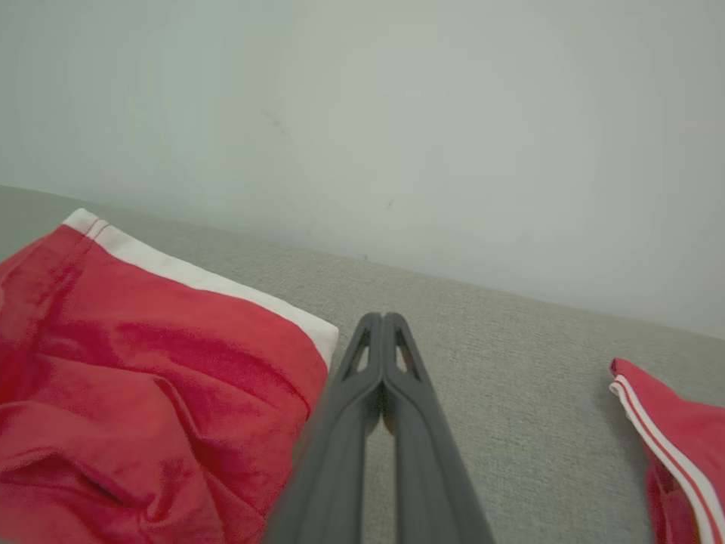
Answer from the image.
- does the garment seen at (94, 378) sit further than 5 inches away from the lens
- yes
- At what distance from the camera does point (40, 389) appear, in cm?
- Roughly 17.6 centimeters.
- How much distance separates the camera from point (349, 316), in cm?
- 28.2 centimeters.
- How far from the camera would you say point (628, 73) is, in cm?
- Somewhere near 30.9 centimeters.
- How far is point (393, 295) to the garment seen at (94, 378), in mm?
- Just about 204 millimeters.
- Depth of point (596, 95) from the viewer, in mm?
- Estimated at 327 millimeters.
